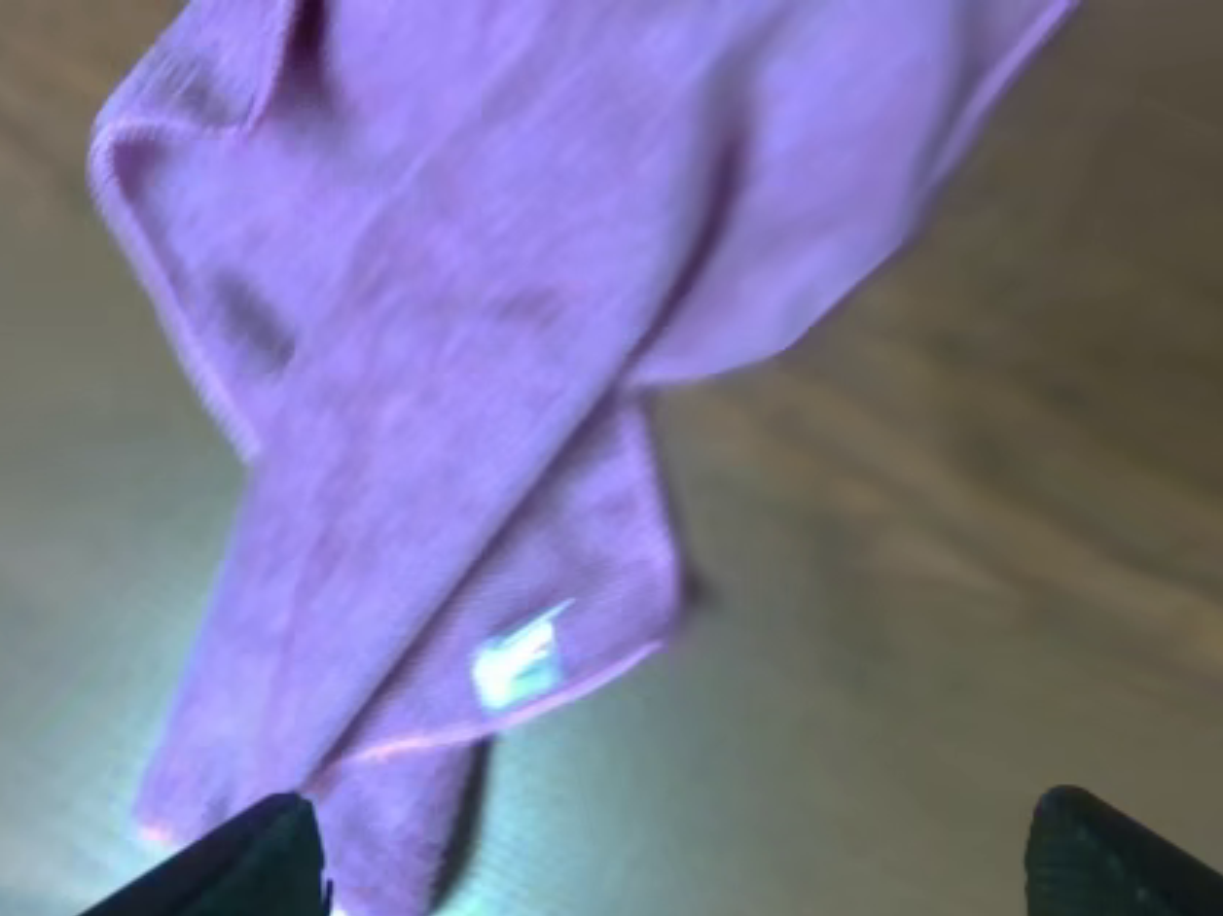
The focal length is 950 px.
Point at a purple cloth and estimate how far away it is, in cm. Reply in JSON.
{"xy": [483, 214], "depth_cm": 24.8}
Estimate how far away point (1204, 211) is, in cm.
23.0
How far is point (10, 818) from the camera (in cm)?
27.5
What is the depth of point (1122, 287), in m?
0.233
